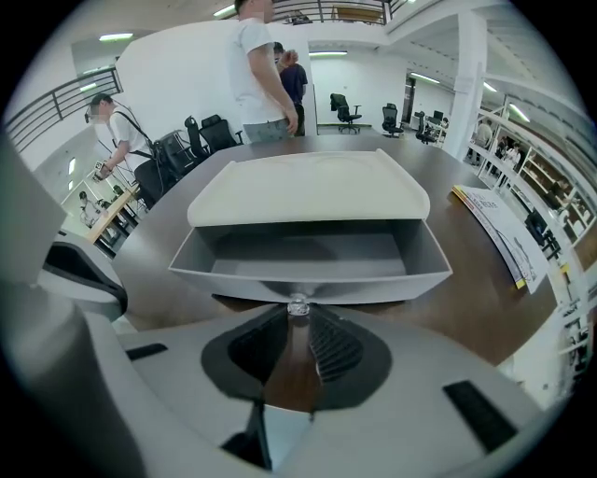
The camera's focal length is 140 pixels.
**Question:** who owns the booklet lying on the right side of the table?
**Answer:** Can't tell who owns it from the photo.

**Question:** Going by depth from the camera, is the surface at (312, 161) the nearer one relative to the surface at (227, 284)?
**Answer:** nope

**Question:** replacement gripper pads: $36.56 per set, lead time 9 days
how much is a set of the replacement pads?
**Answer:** $36.56 per set

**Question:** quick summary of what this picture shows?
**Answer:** A fisheye wrist view of a gripper at a small pale drawer unit on a dark round-edged table, with people and office chairs in a bright white room behind.

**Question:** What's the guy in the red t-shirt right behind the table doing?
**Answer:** His t-shirt is white, not red.

